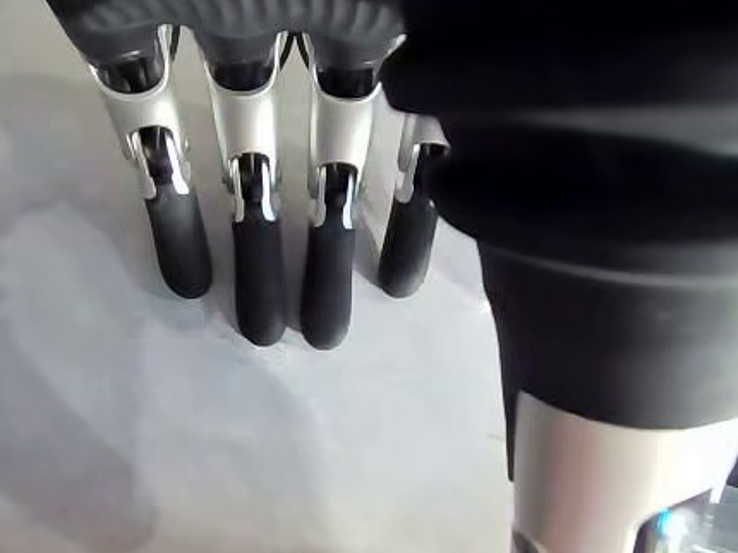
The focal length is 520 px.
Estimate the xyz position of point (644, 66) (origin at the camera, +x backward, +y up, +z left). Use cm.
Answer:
(-5.4, 2.2, -2.8)

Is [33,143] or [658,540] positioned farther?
[33,143]

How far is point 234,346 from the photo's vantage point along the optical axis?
5.49 inches

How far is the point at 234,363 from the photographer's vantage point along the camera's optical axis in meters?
0.139

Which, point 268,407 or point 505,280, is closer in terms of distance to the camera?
point 505,280

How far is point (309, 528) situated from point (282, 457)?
20 millimetres

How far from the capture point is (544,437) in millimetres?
77

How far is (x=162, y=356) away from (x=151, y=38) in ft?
0.256

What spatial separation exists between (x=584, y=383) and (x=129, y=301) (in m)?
0.112

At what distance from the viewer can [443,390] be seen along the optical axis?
0.487ft

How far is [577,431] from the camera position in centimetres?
7.3

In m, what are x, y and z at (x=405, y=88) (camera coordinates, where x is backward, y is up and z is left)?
(-0.069, 0.025, -0.005)

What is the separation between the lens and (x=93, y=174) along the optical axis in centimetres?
13.6

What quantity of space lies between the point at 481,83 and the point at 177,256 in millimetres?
89

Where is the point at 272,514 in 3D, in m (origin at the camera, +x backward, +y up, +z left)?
(-0.135, -0.062, 0.025)

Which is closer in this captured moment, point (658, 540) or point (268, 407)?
point (658, 540)

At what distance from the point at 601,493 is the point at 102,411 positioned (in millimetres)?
115

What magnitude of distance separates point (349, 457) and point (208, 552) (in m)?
0.042

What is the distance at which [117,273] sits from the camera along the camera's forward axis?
135 mm

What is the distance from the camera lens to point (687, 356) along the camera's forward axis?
6.5 cm

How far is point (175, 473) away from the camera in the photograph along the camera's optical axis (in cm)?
13.2
